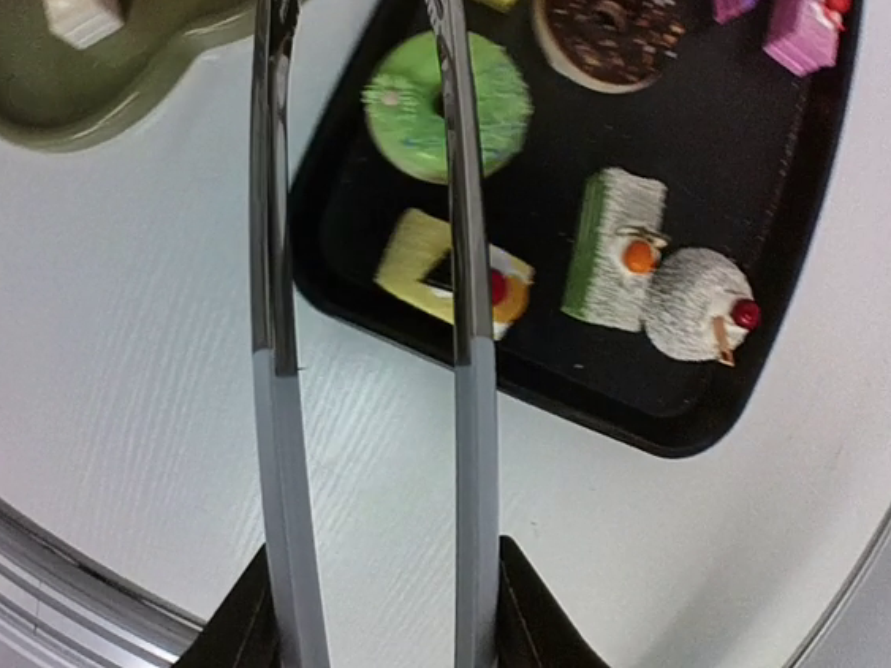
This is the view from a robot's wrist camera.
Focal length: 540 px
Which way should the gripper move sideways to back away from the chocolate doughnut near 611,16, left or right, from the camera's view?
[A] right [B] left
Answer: [B] left
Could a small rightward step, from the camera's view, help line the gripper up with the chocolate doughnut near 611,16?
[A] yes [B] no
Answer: [A] yes
